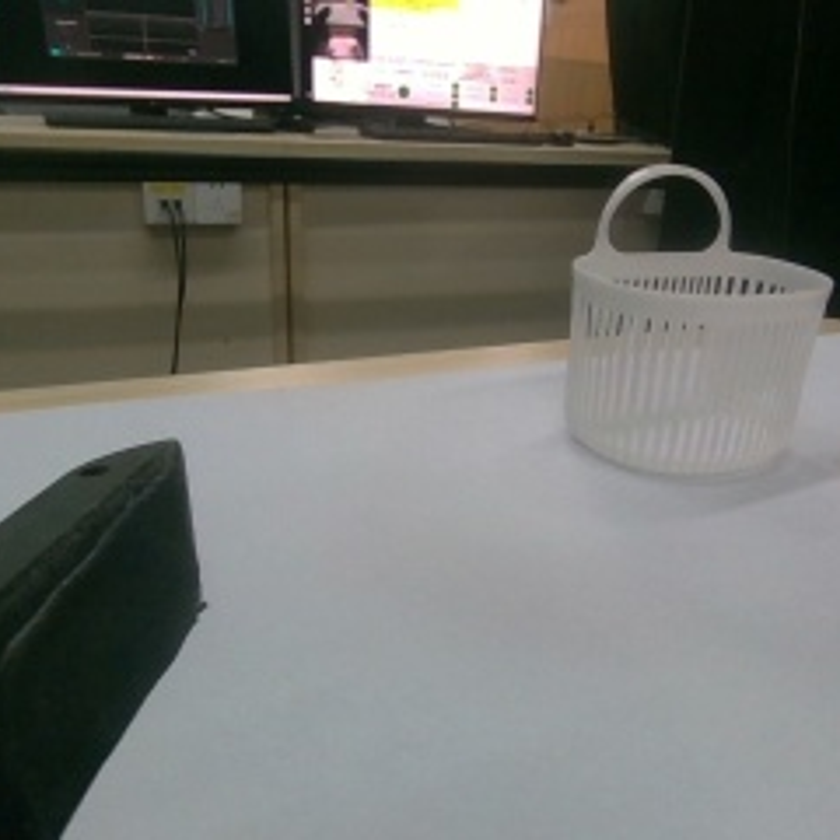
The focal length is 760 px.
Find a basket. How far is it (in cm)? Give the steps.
Location: (684, 358)
Endpoints: (572, 293), (811, 359)
Size in the image = √((811 − 572)² + (359 − 293)²) = 248 px
Real size ≈ 12.4 cm
Depth = focal length × real size ÷ size in the image = 760 × 12.4 ÷ 248 = 38.0 cm
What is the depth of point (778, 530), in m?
0.338
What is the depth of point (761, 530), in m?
0.337
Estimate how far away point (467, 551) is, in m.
0.307
